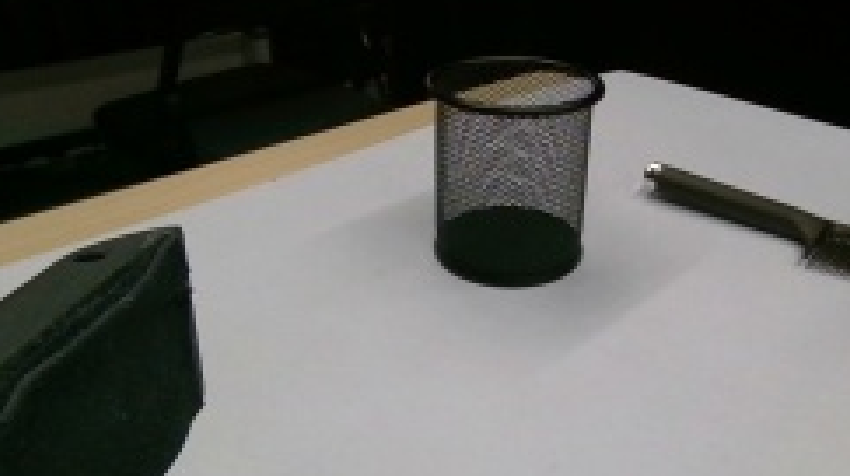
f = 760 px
From the camera, how far is the handle, in millimeters?
481 mm

From the camera, how far is the cup @ (491, 229), in millimeters?
383 mm

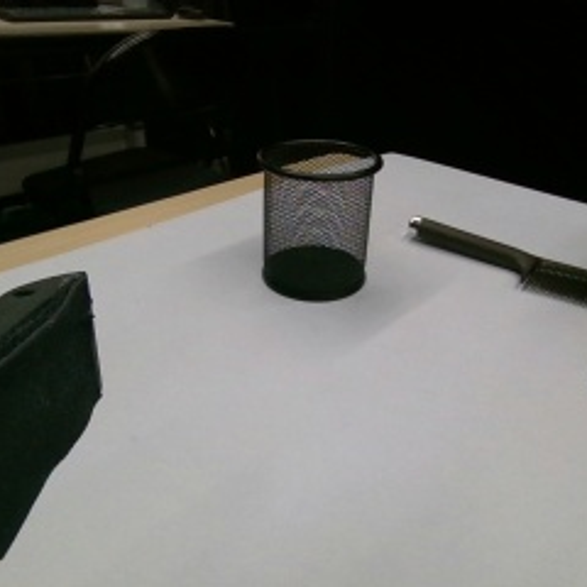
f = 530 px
From the camera, how far is the cup @ (314, 214), in millimeters?
362 mm

From the camera, how far is the handle @ (441, 236), in millimeters?
477 mm

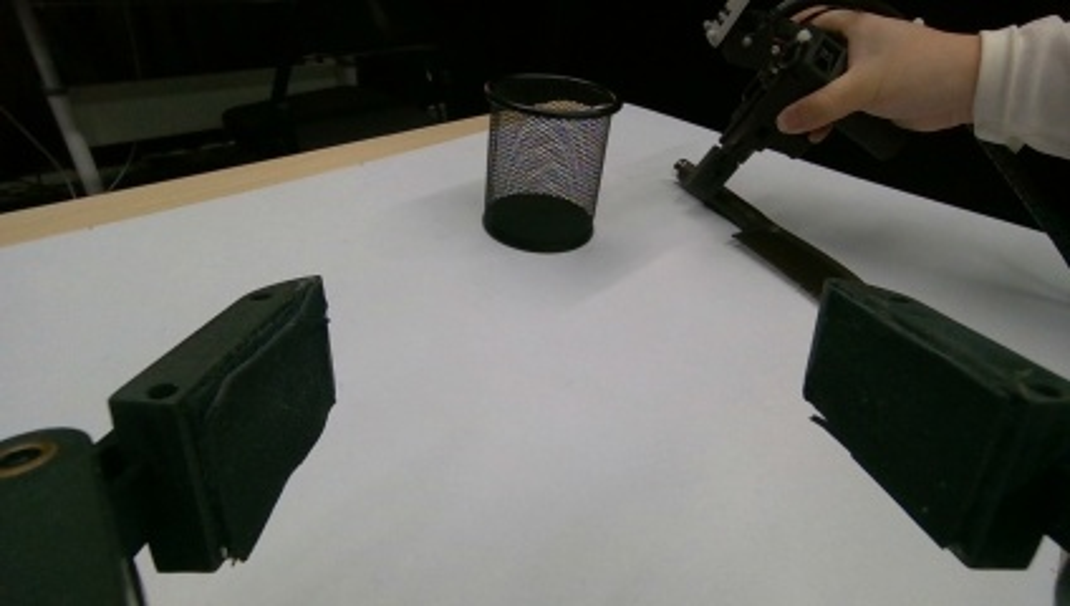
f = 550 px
From the camera, how far is the cup, in millimeters?
351 mm

